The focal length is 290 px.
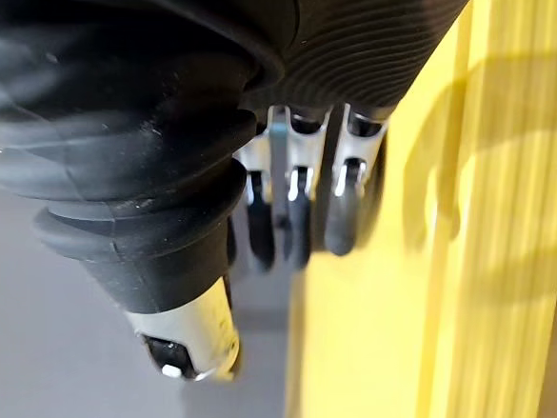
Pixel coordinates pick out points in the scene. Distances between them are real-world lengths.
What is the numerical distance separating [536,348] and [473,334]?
0.019m

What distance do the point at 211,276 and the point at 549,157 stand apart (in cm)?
10.2

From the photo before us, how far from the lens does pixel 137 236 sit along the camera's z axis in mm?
63

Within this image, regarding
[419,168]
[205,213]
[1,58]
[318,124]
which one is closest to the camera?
[1,58]

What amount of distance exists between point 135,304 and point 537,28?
149mm

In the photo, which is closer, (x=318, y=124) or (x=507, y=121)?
(x=507, y=121)

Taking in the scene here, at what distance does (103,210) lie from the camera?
0.059m

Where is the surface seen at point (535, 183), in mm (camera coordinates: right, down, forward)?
(72, -7, 85)

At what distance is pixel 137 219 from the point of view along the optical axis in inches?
2.43

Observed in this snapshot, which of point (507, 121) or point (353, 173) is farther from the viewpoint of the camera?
point (353, 173)

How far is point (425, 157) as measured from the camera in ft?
0.320

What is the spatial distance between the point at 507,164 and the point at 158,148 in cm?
9.2

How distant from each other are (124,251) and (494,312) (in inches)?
4.21

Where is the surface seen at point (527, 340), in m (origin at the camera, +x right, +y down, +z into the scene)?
(0.076, 0.040, 0.090)

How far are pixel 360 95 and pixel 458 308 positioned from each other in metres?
0.072

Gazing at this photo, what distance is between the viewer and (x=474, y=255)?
89 mm

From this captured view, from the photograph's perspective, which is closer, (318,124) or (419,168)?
(419,168)

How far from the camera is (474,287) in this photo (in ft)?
0.294

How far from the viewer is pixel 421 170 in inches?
3.84

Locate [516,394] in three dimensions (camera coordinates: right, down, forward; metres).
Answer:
(0.076, 0.059, 0.093)

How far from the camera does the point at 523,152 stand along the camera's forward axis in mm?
84

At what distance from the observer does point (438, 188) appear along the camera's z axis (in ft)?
0.304

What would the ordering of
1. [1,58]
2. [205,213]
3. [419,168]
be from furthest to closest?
[419,168] > [205,213] > [1,58]
